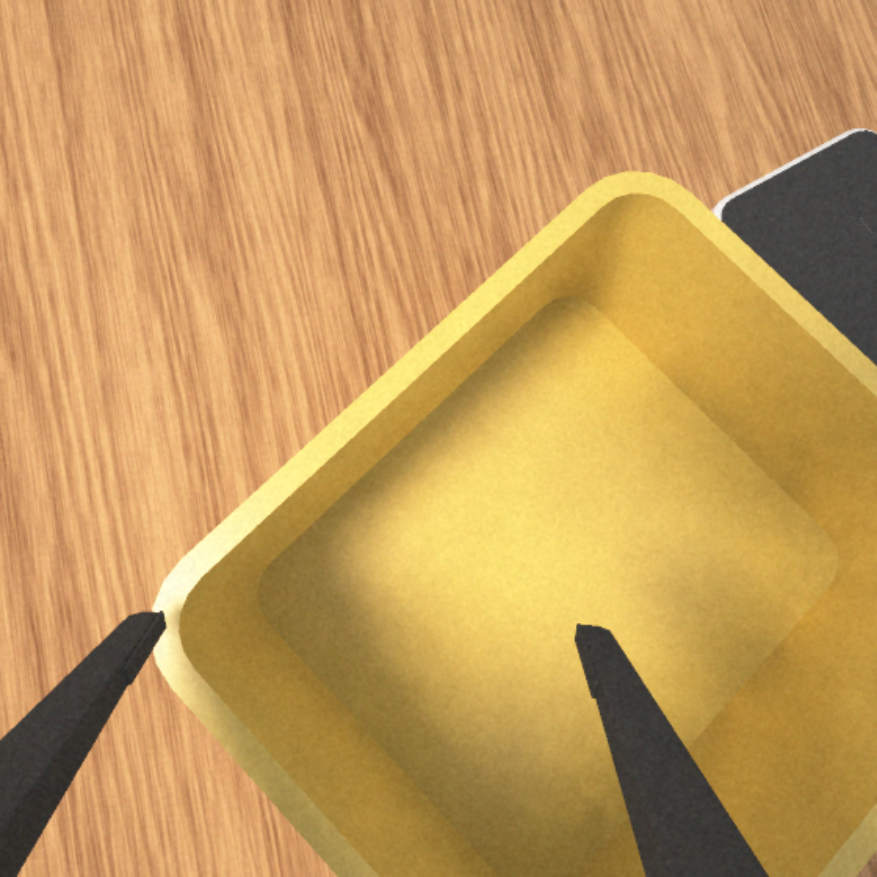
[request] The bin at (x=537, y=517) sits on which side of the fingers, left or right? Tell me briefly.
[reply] The bin at (x=537, y=517) is positioned to the gripper's right.
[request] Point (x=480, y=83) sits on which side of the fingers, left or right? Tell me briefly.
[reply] Point (x=480, y=83) is positioned to the gripper's right.
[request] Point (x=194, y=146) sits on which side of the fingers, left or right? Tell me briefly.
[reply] Point (x=194, y=146) is positioned to the gripper's left.
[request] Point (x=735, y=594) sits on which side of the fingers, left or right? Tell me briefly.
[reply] Point (x=735, y=594) is positioned to the gripper's right.
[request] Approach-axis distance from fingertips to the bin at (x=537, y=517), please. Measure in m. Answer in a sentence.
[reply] The fingertips would come level with the bin at (x=537, y=517) after a forward move of 0.075 m.
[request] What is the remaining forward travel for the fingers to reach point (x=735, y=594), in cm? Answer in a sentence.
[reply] The axial distance from the jaws to point (x=735, y=594) is 6.4 cm.
